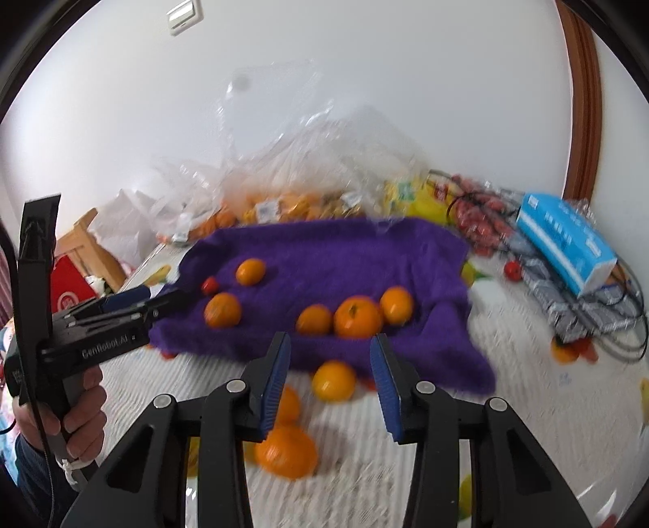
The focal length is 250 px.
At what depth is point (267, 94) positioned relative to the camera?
14.97 inches

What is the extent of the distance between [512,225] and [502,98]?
26.5 cm

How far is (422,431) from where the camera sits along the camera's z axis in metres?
0.062

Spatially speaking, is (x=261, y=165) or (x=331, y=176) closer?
(x=261, y=165)

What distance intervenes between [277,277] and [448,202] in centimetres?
29.3

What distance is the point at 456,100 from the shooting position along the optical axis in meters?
0.328

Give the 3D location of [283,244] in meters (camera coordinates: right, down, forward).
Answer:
(-0.071, -0.048, 0.376)

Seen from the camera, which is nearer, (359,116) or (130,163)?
(359,116)

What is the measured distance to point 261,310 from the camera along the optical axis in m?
0.281

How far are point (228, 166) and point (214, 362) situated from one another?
22.5cm

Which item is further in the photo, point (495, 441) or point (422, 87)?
point (422, 87)

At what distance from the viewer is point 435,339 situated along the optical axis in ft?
0.581

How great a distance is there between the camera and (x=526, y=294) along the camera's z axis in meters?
0.233

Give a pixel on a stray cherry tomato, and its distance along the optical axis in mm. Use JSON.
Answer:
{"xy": [512, 269], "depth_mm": 247}

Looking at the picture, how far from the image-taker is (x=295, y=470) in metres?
0.127

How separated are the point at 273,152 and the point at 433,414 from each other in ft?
0.935

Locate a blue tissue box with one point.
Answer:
[568,243]

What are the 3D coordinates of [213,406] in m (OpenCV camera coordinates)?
(-0.036, 0.041, 0.064)

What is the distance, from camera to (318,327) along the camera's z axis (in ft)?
0.732
